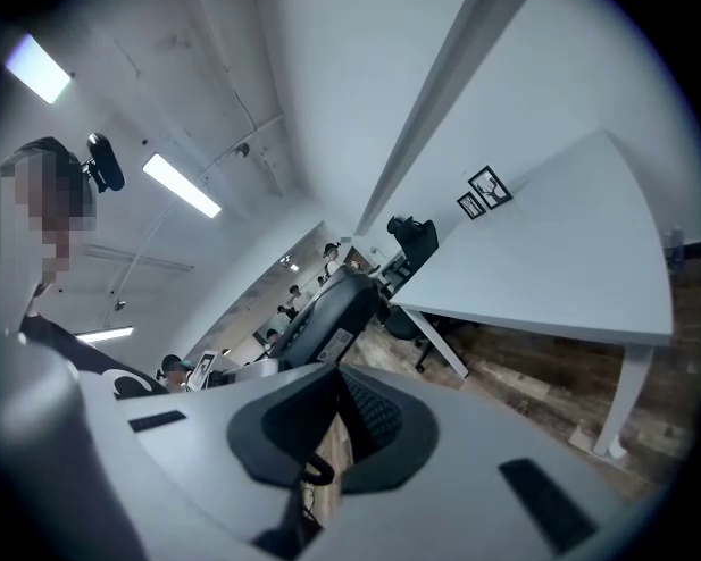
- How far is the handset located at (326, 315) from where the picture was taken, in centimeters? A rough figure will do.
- 16 cm
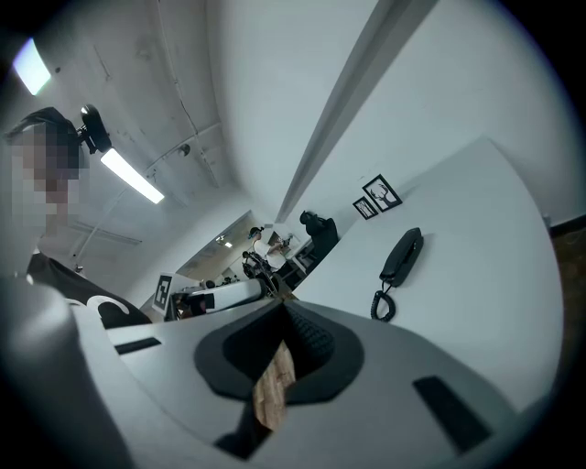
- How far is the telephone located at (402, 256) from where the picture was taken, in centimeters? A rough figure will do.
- 28 cm
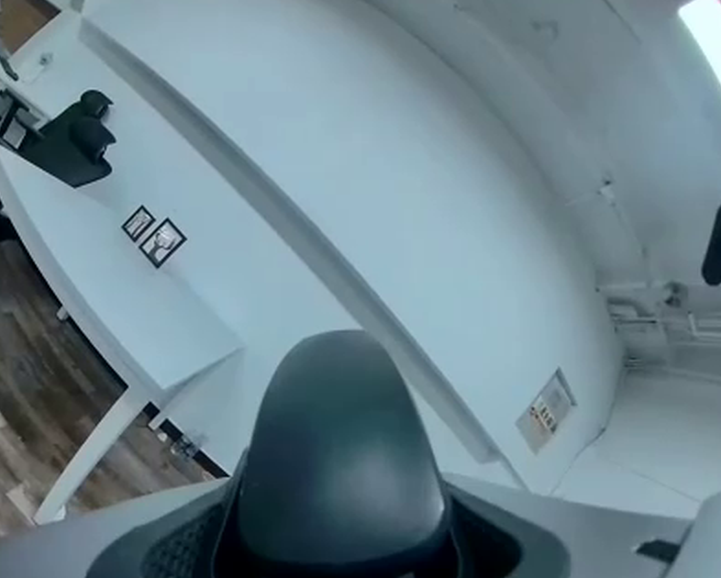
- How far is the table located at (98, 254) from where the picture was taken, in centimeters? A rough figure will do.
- 65 cm
